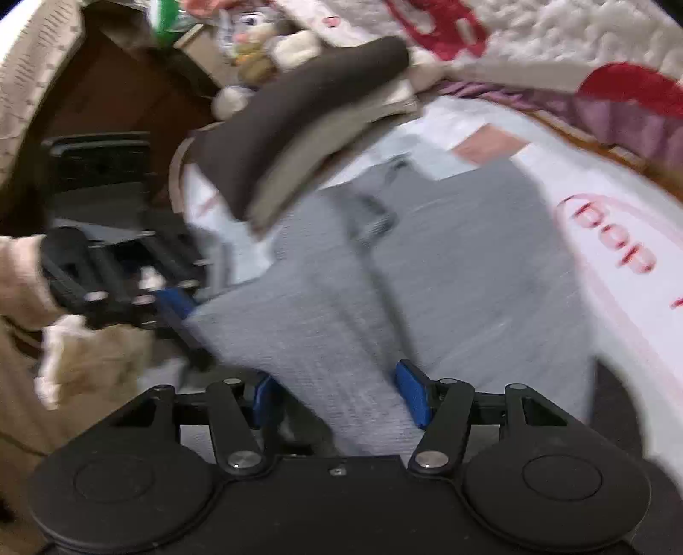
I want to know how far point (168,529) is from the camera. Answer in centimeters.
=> 3.4 centimeters, roughly.
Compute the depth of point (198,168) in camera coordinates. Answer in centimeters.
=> It's about 44.6 centimeters away.
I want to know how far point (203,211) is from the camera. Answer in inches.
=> Depth: 24.2 inches.
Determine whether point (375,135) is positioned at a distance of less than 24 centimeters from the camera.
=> No.
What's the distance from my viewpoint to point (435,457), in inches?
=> Looks like 2.2 inches.
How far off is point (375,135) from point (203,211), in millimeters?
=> My estimate is 406 millimeters.
